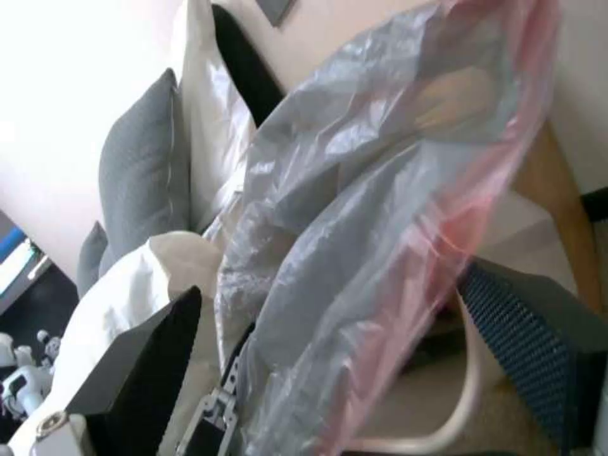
Question: Pixel 5,401 vs pixel 209,66: is the first one nearer the camera? True or false?
Answer: False

Question: From where the camera stands, is pixel 174,208 or pixel 220,36 closer?
Answer: Pixel 174,208

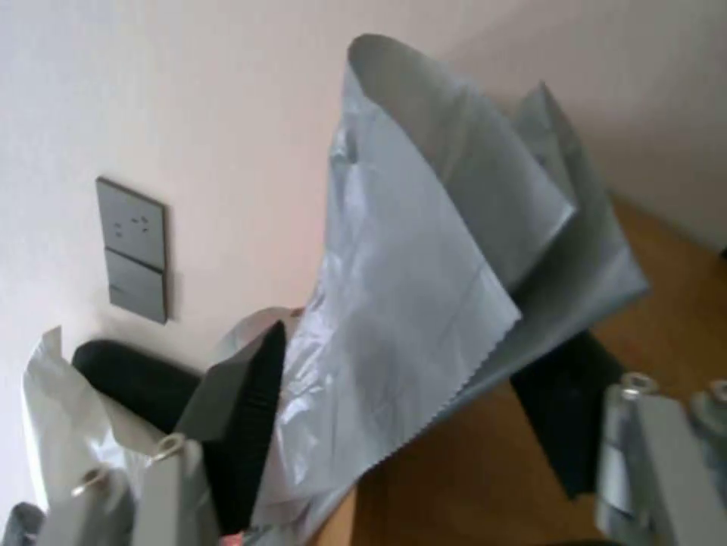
Question: Pixel 129,127 vs pixel 650,307: is the first one nearer the camera? True or false?
Answer: False

Question: From where the camera stands, is pixel 103,227 or pixel 696,42 closer?
Answer: Pixel 696,42

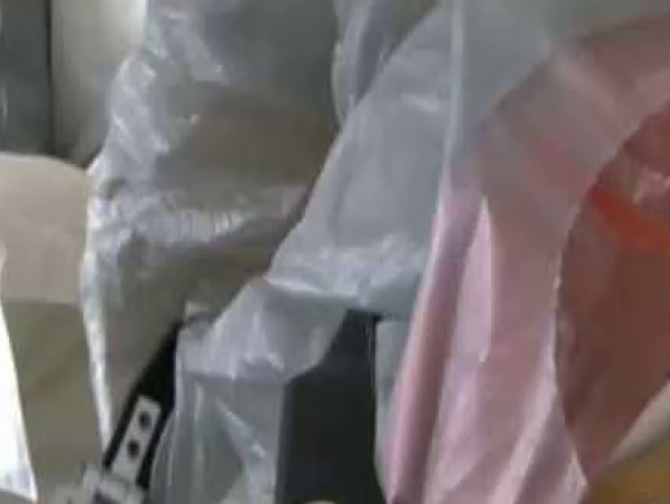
Question: Pixel 17,74 vs pixel 50,209: is the first one nearer the camera? True or false?
Answer: False

Question: From where the camera stands, is pixel 82,20 or pixel 14,441 closer?
Answer: Pixel 14,441

